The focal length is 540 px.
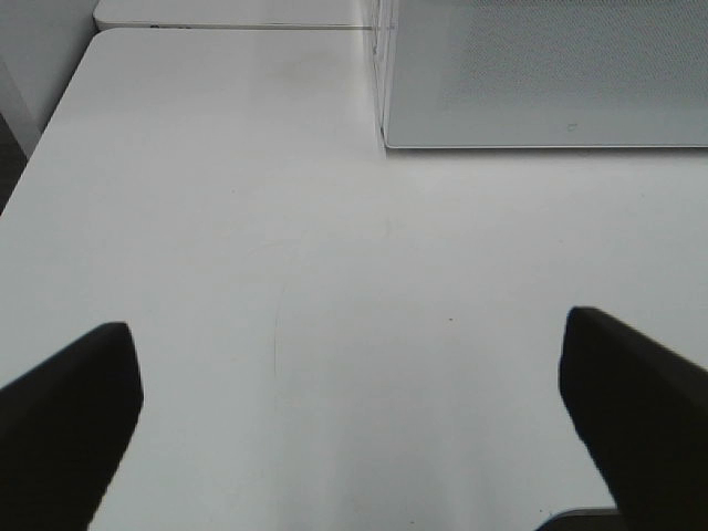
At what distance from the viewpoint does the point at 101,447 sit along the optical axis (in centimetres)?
10.3

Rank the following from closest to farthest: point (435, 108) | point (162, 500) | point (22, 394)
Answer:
point (22, 394)
point (162, 500)
point (435, 108)

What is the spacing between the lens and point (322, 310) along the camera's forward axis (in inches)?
16.83

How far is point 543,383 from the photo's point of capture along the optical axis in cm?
39.1

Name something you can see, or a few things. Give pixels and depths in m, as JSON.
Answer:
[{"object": "white microwave oven", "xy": [542, 79], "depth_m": 0.485}, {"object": "bare white table", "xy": [221, 221], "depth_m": 0.486}]

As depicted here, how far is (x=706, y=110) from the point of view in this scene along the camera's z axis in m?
0.517

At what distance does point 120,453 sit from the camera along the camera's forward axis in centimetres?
11.2

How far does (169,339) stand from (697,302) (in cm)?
41.2

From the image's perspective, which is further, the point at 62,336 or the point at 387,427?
the point at 62,336

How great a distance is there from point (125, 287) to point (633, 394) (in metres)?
0.411

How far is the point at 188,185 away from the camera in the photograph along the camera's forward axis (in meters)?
0.516

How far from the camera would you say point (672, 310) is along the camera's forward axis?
43.3 centimetres

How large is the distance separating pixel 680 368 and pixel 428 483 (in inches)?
11.19

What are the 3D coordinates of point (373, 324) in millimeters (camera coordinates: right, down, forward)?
(16, 64, 419)

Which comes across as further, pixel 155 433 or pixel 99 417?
pixel 155 433

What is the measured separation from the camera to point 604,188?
1.705 feet

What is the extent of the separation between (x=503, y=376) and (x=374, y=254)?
0.143 metres

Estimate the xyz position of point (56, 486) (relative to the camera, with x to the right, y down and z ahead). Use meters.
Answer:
(-0.047, 0.039, 0.088)
